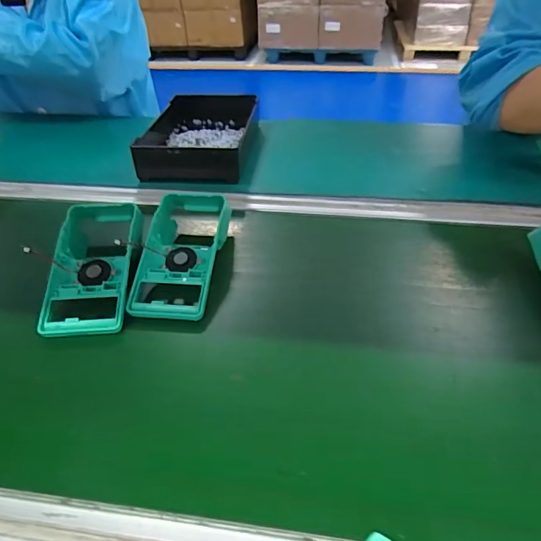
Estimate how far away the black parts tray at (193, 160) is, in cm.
77.3
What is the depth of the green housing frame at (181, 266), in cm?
52.0
